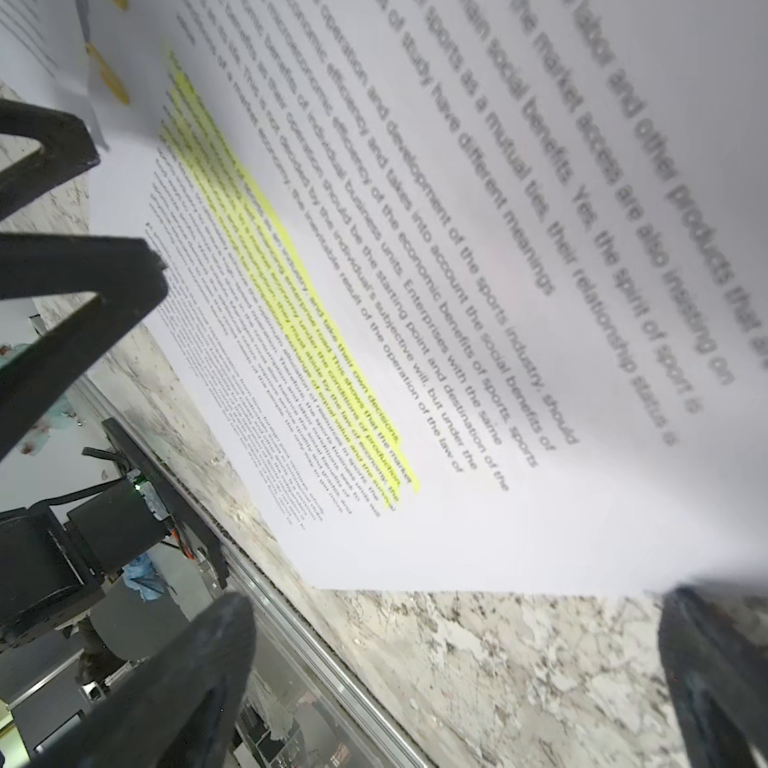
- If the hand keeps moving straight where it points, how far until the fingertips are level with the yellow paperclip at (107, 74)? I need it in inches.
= 4.6
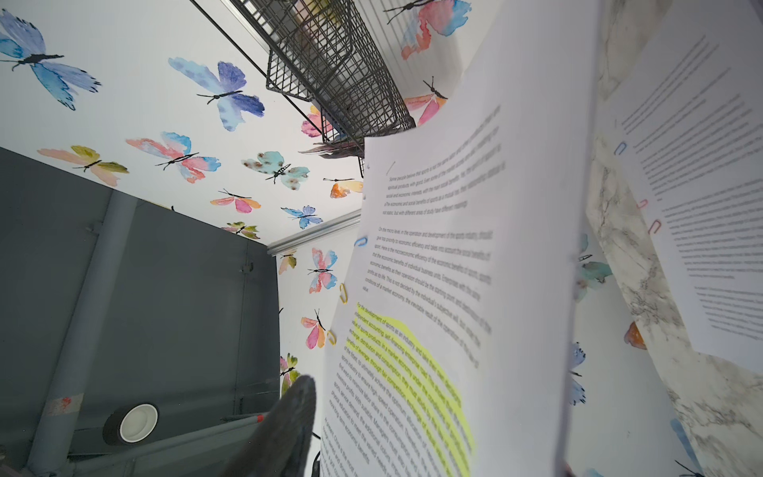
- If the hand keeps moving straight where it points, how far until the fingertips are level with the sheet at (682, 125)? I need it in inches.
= 8.0
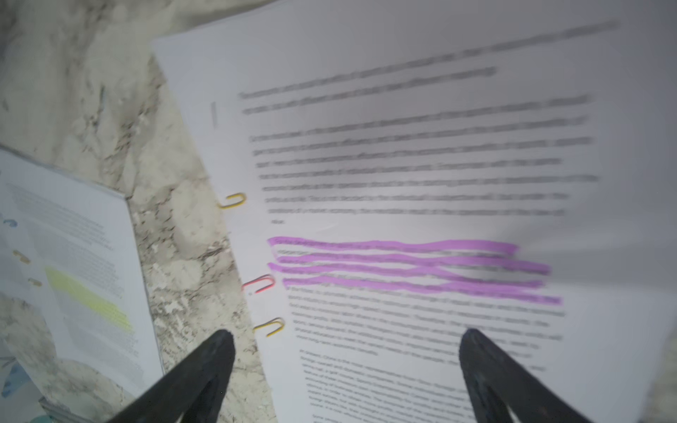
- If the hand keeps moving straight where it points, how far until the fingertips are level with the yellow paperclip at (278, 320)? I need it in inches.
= 2.2
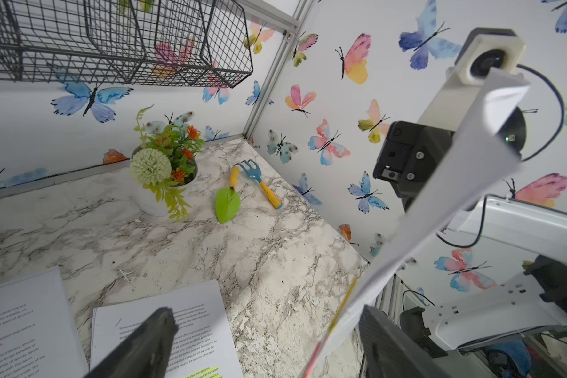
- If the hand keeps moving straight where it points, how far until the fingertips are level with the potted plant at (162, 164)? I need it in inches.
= 11.6
